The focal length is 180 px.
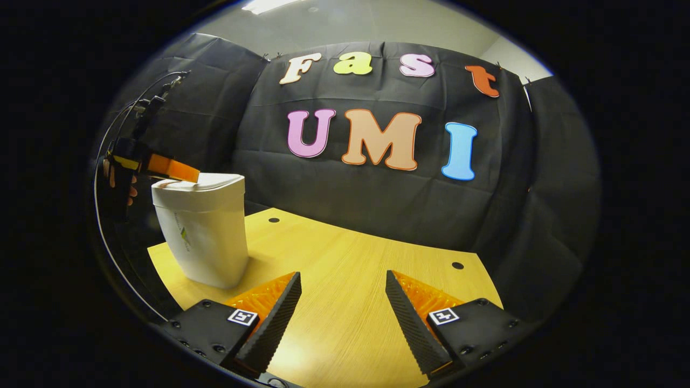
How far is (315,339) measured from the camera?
243 millimetres

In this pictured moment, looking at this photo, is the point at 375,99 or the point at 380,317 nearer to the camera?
the point at 380,317

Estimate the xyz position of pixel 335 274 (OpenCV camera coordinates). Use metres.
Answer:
(-0.016, 0.200, 0.470)

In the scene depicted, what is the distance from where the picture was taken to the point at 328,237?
27.17 inches

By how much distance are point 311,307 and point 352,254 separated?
288 millimetres

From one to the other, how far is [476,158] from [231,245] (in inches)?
37.08

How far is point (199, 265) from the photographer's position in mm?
271

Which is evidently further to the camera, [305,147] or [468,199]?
[305,147]

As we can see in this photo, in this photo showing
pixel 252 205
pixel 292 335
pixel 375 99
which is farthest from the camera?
pixel 252 205

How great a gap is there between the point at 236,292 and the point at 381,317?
33.8 centimetres

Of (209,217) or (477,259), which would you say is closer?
(209,217)

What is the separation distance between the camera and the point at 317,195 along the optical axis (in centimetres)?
92.1

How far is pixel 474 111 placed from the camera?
524mm

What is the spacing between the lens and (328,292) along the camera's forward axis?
0.391m

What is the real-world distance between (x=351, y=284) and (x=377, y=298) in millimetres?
81

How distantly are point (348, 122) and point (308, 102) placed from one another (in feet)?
0.975

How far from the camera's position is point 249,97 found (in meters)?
0.949

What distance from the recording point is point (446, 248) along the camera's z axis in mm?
736

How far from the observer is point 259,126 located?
95.8 cm

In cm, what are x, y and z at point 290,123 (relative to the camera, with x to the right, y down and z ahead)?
(-28.6, -56.8, 86.8)

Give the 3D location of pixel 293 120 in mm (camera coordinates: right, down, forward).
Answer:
(-269, -578, 859)

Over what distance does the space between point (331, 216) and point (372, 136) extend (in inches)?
19.56

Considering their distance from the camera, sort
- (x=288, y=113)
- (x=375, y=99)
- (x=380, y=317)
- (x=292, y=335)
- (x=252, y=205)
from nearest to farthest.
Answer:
(x=292, y=335), (x=380, y=317), (x=375, y=99), (x=288, y=113), (x=252, y=205)
